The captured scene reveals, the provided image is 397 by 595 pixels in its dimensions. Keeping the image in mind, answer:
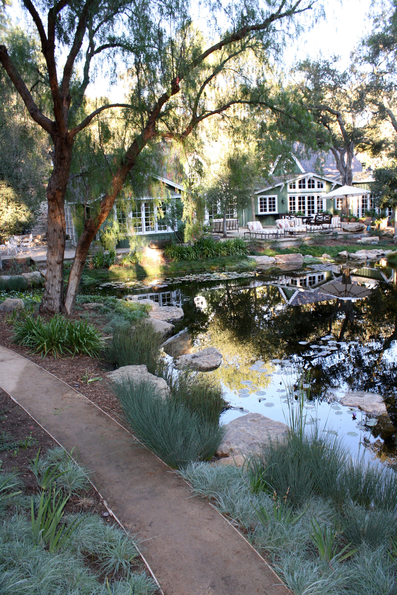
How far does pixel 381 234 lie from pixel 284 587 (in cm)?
2317

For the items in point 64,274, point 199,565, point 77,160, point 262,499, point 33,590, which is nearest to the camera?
point 33,590

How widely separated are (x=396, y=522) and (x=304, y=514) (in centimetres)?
64

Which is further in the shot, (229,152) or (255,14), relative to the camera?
(229,152)

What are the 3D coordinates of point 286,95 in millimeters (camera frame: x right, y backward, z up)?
(1637, -8227, 3773)

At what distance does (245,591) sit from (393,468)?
262cm

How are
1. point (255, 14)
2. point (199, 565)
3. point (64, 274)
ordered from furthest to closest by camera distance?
point (64, 274), point (255, 14), point (199, 565)

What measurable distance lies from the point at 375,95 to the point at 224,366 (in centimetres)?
2119

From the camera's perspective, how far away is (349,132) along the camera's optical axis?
979 inches

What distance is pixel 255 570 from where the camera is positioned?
2717 millimetres

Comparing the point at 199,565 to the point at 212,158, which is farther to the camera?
the point at 212,158

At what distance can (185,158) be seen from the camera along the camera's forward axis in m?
8.49

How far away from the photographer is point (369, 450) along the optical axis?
5.09 metres

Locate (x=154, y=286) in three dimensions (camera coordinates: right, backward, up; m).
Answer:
(-1.54, -15.44, 0.37)

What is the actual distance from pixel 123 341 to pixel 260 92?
5.30m

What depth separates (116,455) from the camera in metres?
4.05

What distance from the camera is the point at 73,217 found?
957cm

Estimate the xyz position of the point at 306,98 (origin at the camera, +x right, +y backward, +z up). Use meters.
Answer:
(2.12, -8.64, 3.91)

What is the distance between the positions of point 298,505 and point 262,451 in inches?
25.8

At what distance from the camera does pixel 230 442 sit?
4809 millimetres

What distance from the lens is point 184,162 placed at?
28.2ft

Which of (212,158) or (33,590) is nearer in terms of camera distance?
(33,590)

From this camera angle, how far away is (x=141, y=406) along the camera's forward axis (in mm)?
4426
